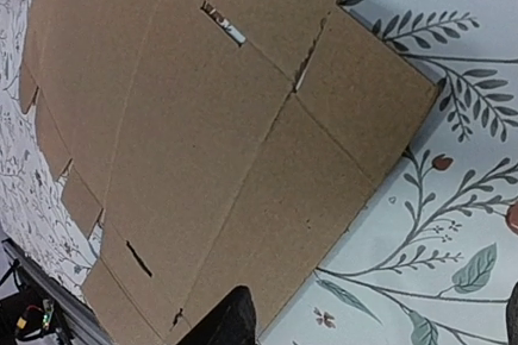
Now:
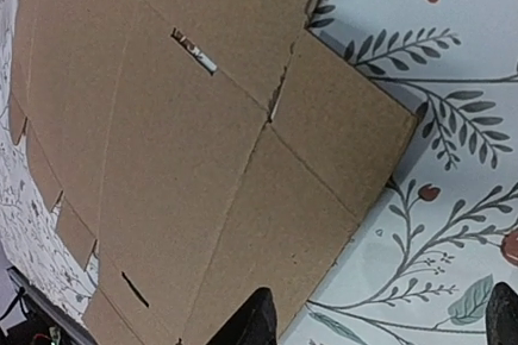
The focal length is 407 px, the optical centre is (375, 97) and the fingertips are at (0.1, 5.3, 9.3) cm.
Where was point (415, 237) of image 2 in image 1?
[426, 205]
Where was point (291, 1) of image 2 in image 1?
out of view
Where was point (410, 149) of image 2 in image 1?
[427, 120]
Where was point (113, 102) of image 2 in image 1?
[134, 71]
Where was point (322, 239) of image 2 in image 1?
[338, 204]
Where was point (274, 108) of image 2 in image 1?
[300, 79]
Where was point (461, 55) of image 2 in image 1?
[479, 37]
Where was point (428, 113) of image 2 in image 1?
[445, 88]
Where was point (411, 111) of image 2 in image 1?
[433, 82]
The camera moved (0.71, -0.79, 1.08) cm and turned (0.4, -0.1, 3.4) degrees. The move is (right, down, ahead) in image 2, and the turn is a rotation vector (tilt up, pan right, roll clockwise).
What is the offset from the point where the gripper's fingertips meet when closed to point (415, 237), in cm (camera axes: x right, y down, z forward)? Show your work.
In image 1: (426, 205)
Lens distortion: too large to triangulate
Estimated depth: about 12.2 cm
Right of the camera: about 1.3 cm
Down from the camera: about 4.4 cm
From the fingertips = (right, down, depth) - fingertips = (1.3, 4.4, 12.2) - (0.1, 5.3, 9.3) = (1.2, -0.9, 2.9) cm
Between the fingers? no
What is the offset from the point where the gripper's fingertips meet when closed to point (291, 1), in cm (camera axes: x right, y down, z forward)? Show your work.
In image 1: out of view, so can't triangulate
Estimated depth: about 12.7 cm
Right of the camera = (x - centre x) * depth / focal length = (291 - 375) * 12.7 / 407 = -2.6 cm
Down from the camera = (y - centre y) * depth / focal length = (1 - 97) * 12.7 / 407 = -3.0 cm
From the fingertips = (right, down, depth) - fingertips = (-2.6, -3.0, 12.7) - (0.1, 5.3, 9.3) = (-2.7, -8.3, 3.4) cm
Between the fingers? no
